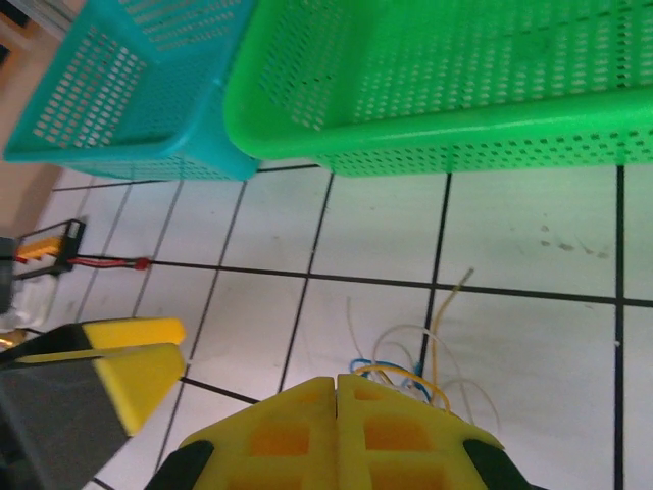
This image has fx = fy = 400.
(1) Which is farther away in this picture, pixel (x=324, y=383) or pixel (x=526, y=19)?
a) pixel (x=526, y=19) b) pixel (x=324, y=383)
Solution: a
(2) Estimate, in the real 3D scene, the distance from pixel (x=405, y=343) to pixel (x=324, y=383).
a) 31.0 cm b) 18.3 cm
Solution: b
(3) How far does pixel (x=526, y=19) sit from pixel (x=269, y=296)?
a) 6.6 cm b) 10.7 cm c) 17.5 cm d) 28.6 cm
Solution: d
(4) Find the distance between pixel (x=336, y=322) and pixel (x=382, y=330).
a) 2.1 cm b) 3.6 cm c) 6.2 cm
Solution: b
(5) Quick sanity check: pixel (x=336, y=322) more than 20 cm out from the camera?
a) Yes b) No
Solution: a
